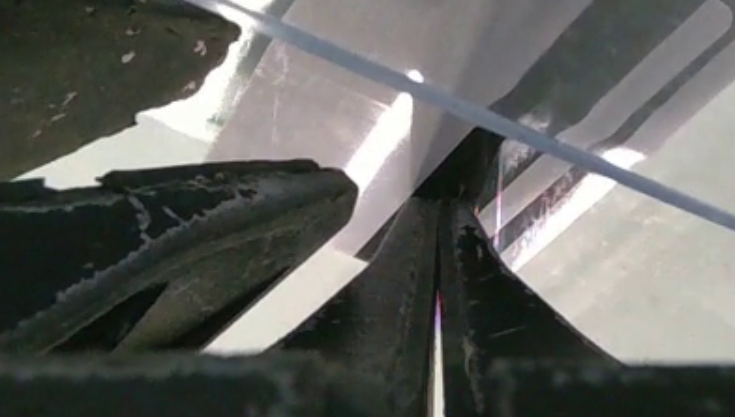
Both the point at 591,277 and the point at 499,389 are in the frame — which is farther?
the point at 591,277

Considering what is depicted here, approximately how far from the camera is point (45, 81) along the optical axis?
10.2cm

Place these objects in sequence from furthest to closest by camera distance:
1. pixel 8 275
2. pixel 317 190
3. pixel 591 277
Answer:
pixel 591 277, pixel 317 190, pixel 8 275

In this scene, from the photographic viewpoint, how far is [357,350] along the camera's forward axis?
0.082 m

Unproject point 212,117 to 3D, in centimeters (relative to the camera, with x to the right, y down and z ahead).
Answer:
(-3.1, -1.9, 16.4)

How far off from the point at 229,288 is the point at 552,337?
1.48 inches

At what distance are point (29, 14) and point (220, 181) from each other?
2.9cm

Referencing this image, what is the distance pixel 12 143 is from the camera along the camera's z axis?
0.107m

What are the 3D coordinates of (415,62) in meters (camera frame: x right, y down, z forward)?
(0.007, -0.022, 0.120)

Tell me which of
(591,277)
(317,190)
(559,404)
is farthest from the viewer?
(591,277)

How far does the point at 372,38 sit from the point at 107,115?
40 mm

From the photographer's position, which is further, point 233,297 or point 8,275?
point 233,297

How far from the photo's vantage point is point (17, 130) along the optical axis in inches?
4.16

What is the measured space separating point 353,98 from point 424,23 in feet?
0.075

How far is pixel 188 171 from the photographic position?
8.6 cm

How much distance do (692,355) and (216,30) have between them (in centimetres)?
15.9

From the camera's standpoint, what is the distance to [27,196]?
2.67 inches

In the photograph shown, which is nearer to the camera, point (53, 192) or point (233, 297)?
point (53, 192)

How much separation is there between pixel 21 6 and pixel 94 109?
0.082 feet

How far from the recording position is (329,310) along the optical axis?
9.5 cm

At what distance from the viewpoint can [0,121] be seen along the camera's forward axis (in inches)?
4.02

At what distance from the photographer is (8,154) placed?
4.28 inches

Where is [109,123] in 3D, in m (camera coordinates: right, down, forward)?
(-0.036, -0.012, 0.118)
